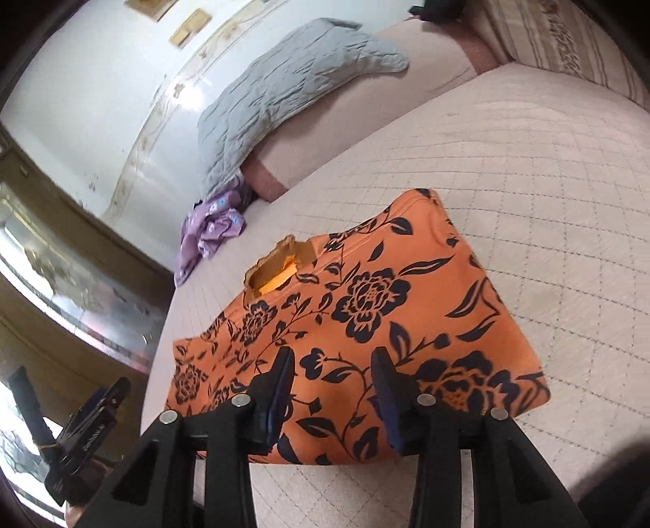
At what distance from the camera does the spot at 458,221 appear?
From the look of it, the spot at 458,221 is 218 mm from the camera.

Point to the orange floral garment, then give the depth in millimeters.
349,321, 207 mm

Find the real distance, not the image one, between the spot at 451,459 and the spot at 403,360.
The straight-line distance between the spot at 451,459 and the spot at 403,360 is 112 mm.

